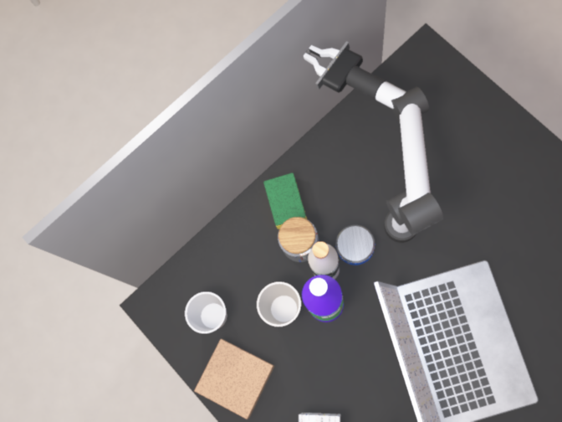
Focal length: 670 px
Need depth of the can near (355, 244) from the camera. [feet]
Approx. 4.7 feet
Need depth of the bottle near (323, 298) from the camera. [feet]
Approx. 4.0 feet
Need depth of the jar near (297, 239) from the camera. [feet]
Approx. 4.6 feet
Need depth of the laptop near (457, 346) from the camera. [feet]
Approx. 4.6 feet
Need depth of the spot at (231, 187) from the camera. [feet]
Approx. 6.2 feet
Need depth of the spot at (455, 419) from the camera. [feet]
Approx. 4.5 feet
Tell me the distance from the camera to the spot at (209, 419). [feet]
Approx. 7.4 feet
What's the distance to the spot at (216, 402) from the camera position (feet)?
Approx. 4.6 feet
